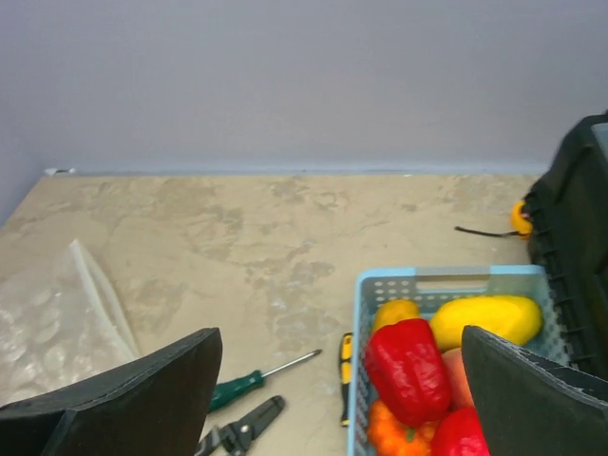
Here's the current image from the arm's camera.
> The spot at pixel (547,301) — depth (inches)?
Around 16.2 inches.
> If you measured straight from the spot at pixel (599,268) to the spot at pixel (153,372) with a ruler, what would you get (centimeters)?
Around 35.9 centimeters, point to point.
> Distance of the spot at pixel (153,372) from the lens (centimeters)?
Estimated at 9.6 centimeters.
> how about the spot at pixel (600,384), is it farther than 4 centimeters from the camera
Yes.
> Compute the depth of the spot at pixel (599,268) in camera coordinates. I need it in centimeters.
31.9 centimeters, roughly.
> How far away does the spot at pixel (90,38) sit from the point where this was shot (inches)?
About 23.9 inches from the camera.
